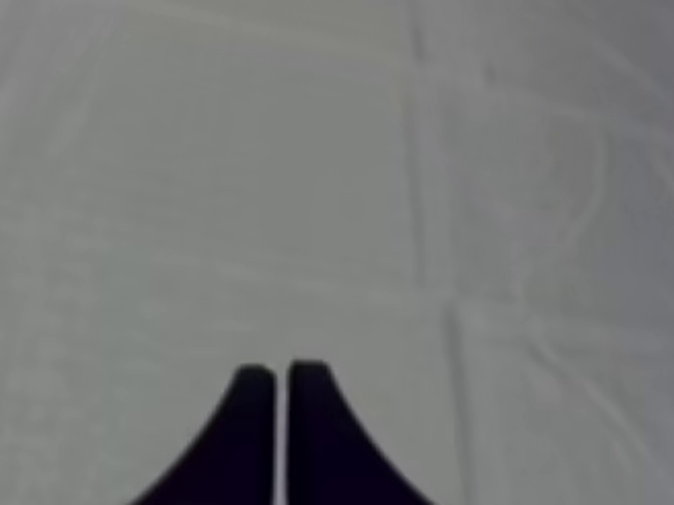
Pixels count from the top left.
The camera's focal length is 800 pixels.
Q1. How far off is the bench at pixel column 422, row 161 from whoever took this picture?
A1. 42.0 centimetres, roughly.

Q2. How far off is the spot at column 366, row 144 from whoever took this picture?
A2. 41.7 centimetres, roughly.

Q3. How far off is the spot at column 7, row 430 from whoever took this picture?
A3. 26.5 centimetres, roughly.

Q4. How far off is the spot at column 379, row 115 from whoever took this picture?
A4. 43.7 centimetres, roughly.

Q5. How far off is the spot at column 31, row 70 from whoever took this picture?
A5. 39.4 centimetres, roughly.

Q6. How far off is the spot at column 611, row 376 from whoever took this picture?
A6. 35.4 centimetres, roughly.

